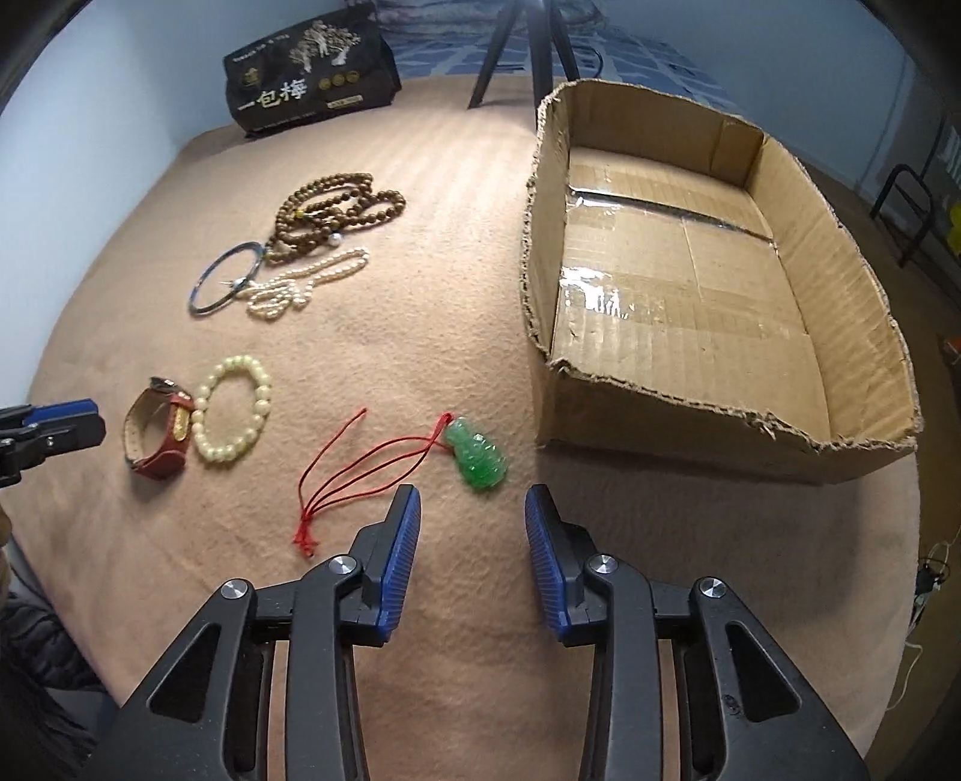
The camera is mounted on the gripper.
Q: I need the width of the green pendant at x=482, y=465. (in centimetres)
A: 1.5 cm.
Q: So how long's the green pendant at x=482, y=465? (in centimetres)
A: 3.0 cm.
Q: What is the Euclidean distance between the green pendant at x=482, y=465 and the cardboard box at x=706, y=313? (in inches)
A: 5.2 in.
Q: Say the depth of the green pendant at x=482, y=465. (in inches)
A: 5.5 in.
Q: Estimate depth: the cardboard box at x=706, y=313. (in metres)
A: 0.155 m.
